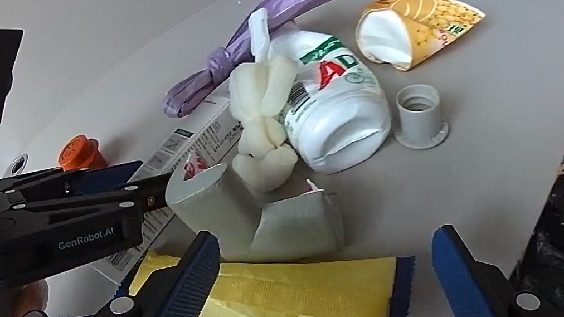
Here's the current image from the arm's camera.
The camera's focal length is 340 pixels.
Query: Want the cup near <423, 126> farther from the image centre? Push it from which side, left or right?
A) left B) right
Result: A
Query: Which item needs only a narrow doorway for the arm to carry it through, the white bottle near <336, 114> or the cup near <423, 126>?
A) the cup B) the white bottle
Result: A
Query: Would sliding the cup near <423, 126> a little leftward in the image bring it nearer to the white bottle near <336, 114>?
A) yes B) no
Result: A
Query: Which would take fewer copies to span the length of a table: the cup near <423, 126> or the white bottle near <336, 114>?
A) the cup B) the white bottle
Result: B
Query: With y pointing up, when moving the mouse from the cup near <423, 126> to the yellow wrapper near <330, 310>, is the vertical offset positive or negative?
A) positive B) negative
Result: B
